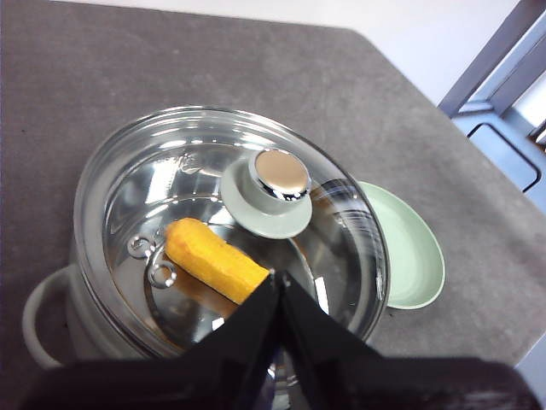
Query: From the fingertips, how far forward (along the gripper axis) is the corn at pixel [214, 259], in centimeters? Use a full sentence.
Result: To be level with the corn at pixel [214, 259], the gripper must still advance 17.8 centimeters.
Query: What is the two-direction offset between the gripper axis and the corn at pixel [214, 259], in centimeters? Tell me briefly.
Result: Shift 5.5 centimeters to the left and 8.6 centimeters down.
